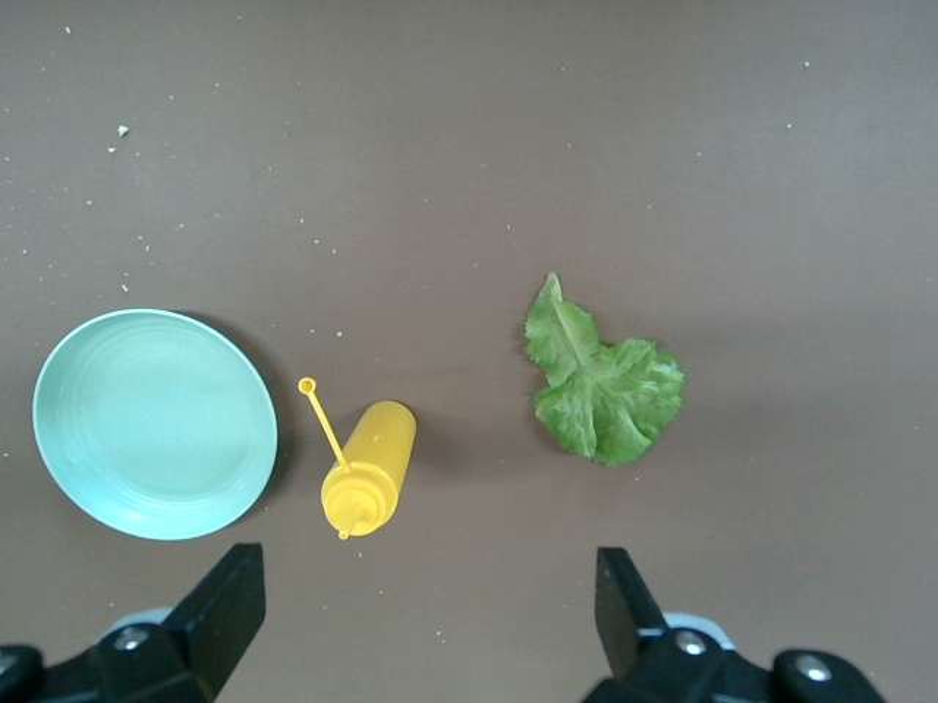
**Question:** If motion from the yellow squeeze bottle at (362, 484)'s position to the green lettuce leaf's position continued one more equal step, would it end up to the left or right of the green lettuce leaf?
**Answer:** Right.

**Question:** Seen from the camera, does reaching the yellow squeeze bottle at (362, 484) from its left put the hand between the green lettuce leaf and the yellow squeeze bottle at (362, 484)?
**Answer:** No.

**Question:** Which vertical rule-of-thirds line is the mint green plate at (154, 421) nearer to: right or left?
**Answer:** Left.

